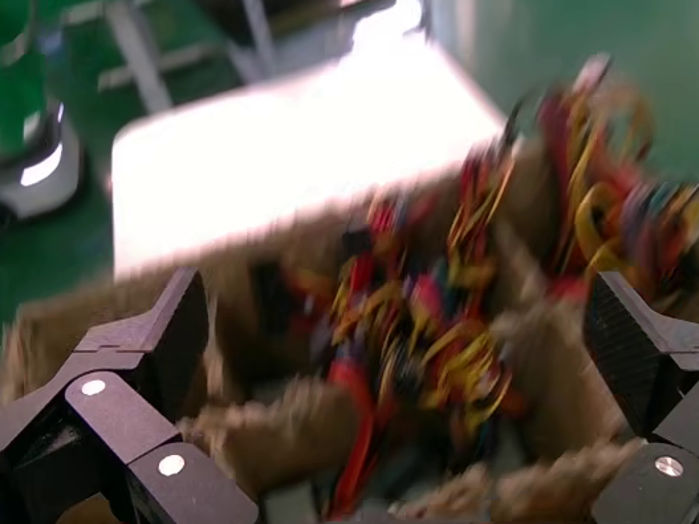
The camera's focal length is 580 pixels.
> which is deeper the spot at pixel (40,224) or the spot at pixel (406,305)
the spot at pixel (40,224)
> I need to know which of the spot at pixel (320,125) and the spot at pixel (528,179) is farther from the camera.
the spot at pixel (320,125)
> closest to cam between the spot at pixel (472,109) and the spot at pixel (3,29)?
the spot at pixel (472,109)
> distance camera the spot at pixel (240,307)
39.2 cm
